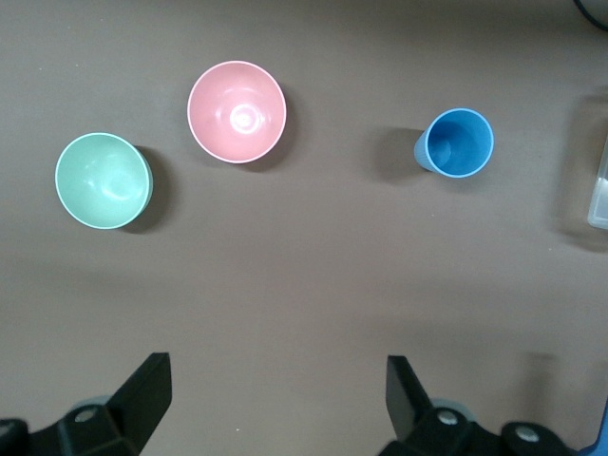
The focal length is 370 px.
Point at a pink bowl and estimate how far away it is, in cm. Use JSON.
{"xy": [237, 111], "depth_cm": 53.2}
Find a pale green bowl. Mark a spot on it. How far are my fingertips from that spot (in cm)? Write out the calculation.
Where the fingertips would meet: pixel (282, 363), depth ≈ 16.4 cm
Pale green bowl: pixel (103, 181), depth ≈ 54.5 cm
Ahead = object depth - fingertip depth = 54.5 - 16.4 = 38.1 cm
Right of the fingertips ≈ -29.2 cm
Down from the fingertips ≈ -13.1 cm
Total distance = √(ahead² + right² + down²) = √(38.1² + (-29.2)² + (-13.1)²) = 49.8 cm
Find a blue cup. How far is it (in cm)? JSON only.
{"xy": [456, 143], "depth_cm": 51.6}
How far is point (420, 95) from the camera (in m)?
0.527
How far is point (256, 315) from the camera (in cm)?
57.3
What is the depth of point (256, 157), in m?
0.496
